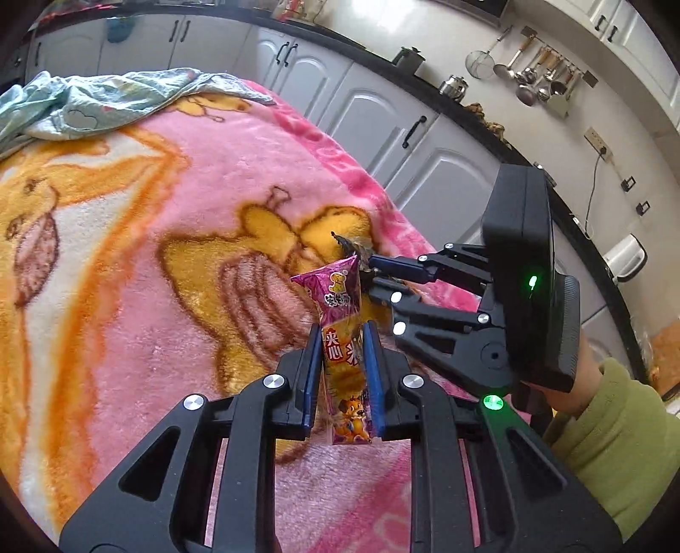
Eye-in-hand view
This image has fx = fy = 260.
Input: Depth estimate for the purple snack wrapper at (340, 306), please. (Unit: mm)
Output: 112 mm
Input: How much distance separates the camera from the pink blanket at (169, 212) (mm)?
Output: 167 mm
Input: Estimate the distance that separates the purple snack wrapper at (340, 306) and the pink blanket at (169, 212). (Unit: mm)
Output: 154 mm
Input: Could you figure out which of the surface at (386, 58) and the surface at (266, 182) is farther away?
Output: the surface at (386, 58)
Input: Compute the depth of the surface at (319, 331) in camera coordinates. (Unit: mm)
Output: 109 mm
Input: Let me know the depth of the surface at (509, 260). (Unit: mm)
Output: 84 mm
